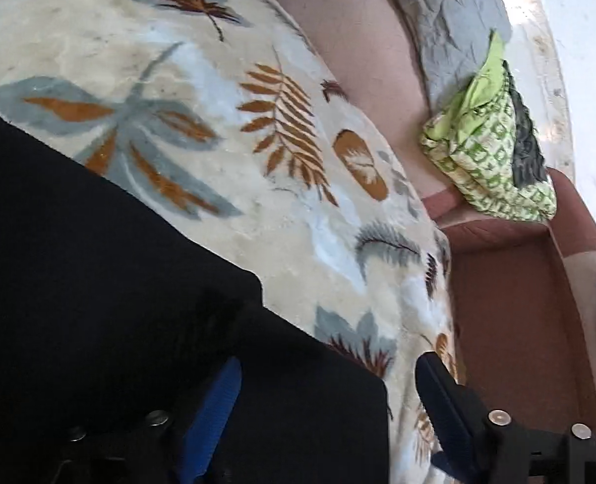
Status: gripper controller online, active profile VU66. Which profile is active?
The active profile is VU66.
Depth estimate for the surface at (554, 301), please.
0.577 m, roughly.
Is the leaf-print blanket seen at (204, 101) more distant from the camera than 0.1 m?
Yes
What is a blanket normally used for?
Keeping warm
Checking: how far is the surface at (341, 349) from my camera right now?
The surface at (341, 349) sits about 0.229 m away.
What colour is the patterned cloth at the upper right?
The patterned cloth is green and white.
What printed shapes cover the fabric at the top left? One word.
Leaves
